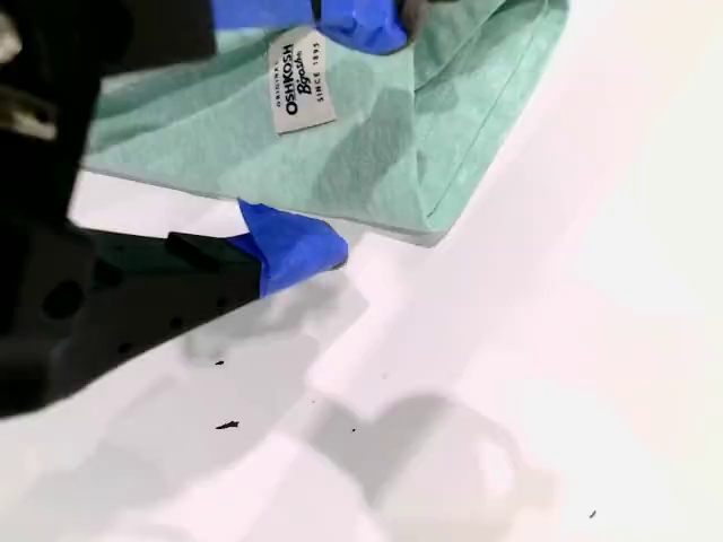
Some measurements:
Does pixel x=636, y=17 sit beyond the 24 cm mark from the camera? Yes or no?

No

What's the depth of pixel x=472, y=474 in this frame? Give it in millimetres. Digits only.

115

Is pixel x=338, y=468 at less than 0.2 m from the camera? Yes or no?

Yes

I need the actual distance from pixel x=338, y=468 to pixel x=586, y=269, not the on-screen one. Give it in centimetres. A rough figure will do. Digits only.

8

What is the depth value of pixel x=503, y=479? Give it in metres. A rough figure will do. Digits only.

0.11

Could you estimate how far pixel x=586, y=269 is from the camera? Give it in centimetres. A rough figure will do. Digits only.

11

